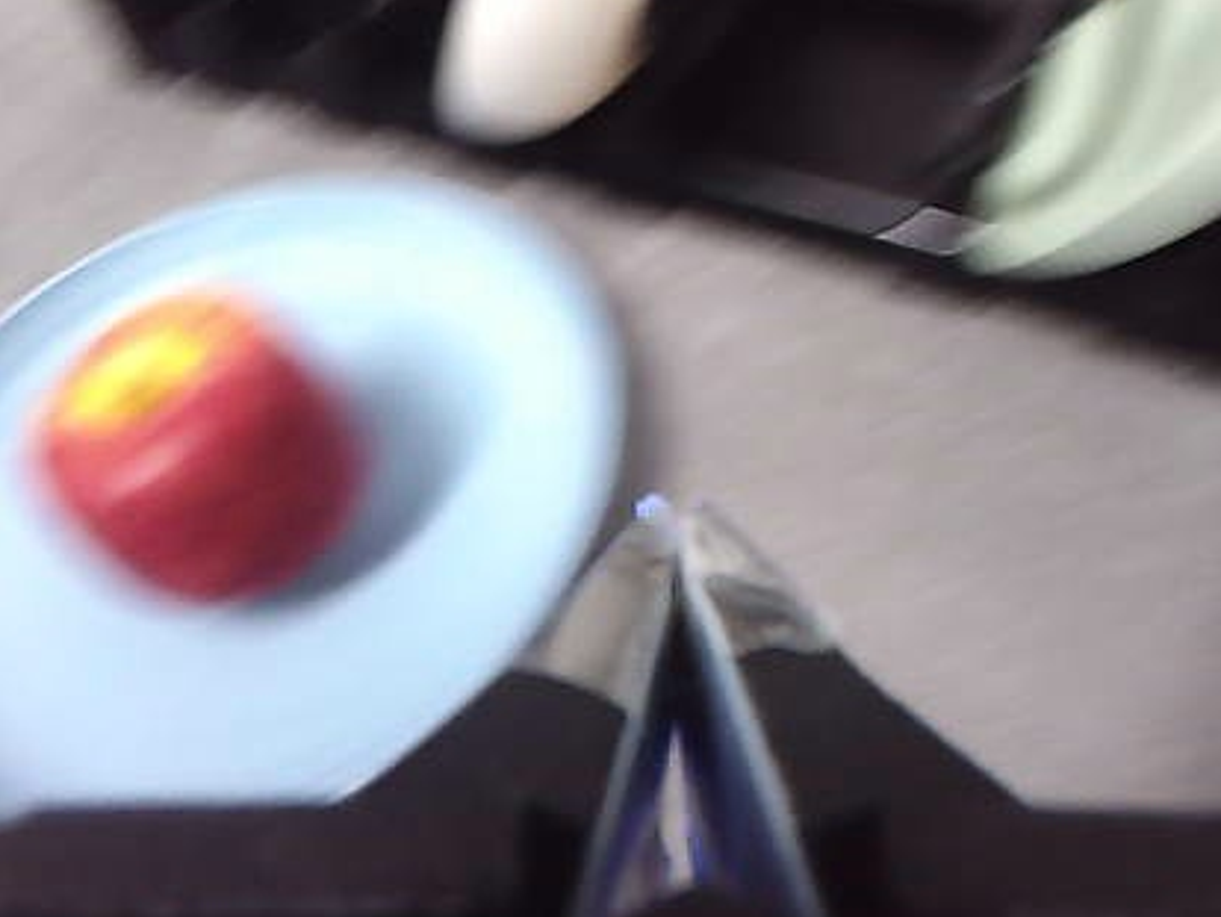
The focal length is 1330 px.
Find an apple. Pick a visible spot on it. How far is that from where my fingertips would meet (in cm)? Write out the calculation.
Where the fingertips would meet: at (677, 547), depth ~ 13.4 cm
Apple: at (199, 437), depth ~ 28.5 cm
Ahead = object depth - fingertip depth = 28.5 - 13.4 = 15.1 cm
Right of the fingertips ~ -10.2 cm
Down from the fingertips ~ 0.6 cm
Distance = sqrt(ahead**2 + right**2 + down**2) = sqrt(15.1**2 + (-10.2)**2 + 0.6**2) = 18.2 cm
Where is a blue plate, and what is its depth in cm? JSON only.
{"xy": [482, 387], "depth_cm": 36.6}
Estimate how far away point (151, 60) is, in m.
0.476
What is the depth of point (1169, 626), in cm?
30.3
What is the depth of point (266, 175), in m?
0.445
